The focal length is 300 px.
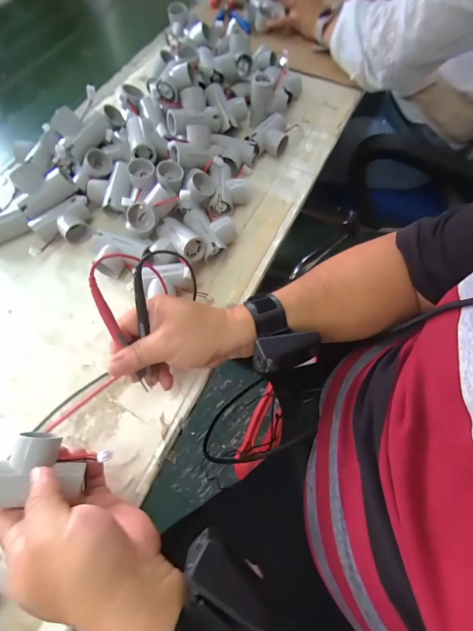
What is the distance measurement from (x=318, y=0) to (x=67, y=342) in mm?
858

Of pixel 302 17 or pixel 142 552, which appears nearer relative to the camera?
pixel 142 552

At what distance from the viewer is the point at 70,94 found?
66.2cm

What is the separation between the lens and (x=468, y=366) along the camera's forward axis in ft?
0.677

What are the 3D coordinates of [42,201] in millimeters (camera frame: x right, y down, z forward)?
(-257, -151, 396)

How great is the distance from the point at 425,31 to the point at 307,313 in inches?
19.34

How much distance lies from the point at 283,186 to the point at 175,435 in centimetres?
38.9

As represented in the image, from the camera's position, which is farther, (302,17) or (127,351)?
(302,17)

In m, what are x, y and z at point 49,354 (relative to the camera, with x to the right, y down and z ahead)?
(-0.225, 0.046, 0.363)

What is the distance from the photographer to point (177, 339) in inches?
11.01

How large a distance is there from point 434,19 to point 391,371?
1.757 ft

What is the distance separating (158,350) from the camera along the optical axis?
0.280 m

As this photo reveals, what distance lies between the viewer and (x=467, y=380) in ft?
0.664

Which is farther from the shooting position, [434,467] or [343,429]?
[343,429]

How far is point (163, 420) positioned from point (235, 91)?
1.820ft

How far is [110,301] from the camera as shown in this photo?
0.402 m

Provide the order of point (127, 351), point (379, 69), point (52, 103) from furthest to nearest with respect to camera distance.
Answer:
1. point (52, 103)
2. point (379, 69)
3. point (127, 351)

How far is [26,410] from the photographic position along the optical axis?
33.8 cm

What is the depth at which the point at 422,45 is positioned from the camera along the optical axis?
44.7 cm

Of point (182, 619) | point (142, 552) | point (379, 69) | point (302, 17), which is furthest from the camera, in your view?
point (302, 17)

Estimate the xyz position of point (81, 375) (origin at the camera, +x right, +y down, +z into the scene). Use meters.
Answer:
(-0.180, 0.070, 0.352)

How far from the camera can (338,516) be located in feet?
0.855

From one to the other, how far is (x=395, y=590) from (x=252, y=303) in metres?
0.247
